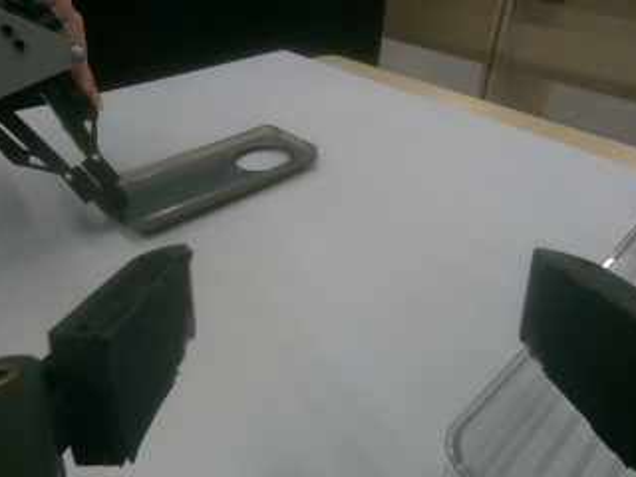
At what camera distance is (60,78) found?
0.861ft

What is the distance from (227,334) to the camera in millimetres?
233

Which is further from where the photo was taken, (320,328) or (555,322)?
(320,328)

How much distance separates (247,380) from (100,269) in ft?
0.43

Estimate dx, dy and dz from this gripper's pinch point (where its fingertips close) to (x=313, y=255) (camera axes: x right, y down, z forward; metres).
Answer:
(-0.012, 0.004, 0.172)

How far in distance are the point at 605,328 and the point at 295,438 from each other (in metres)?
0.15

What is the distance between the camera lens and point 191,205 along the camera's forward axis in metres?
0.33

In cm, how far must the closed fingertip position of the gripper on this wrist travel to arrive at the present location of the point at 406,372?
12.3

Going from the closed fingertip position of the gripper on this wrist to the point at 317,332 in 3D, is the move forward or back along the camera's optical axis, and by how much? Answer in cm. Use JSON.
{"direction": "forward", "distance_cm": 12.2}

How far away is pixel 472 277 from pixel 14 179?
36.9 centimetres

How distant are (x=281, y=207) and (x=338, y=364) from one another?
0.15 metres

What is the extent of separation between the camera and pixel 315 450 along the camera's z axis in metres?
0.18

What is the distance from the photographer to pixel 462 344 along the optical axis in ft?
0.75

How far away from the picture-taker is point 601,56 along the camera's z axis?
1.45 meters

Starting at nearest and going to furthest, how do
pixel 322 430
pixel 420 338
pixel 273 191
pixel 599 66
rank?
pixel 322 430 → pixel 420 338 → pixel 273 191 → pixel 599 66

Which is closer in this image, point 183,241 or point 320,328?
point 320,328

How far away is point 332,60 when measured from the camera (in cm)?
69.5

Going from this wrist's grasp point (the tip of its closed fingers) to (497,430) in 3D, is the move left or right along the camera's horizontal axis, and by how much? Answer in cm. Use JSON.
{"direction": "right", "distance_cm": 7.1}

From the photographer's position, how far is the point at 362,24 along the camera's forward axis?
139.8 cm

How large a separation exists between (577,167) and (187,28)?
3.151ft

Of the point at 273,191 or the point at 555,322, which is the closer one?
the point at 555,322

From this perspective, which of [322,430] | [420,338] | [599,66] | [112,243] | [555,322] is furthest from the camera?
[599,66]

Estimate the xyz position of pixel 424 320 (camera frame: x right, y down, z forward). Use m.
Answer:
(0.059, 0.046, 0.240)

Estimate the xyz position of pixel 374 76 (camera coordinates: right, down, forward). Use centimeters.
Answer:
(8.2, -23.5, 62.5)

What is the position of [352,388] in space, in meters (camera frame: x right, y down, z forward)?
(0.017, 0.072, 0.207)

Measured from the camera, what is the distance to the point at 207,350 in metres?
0.23

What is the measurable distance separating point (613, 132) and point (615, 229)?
218.6 centimetres
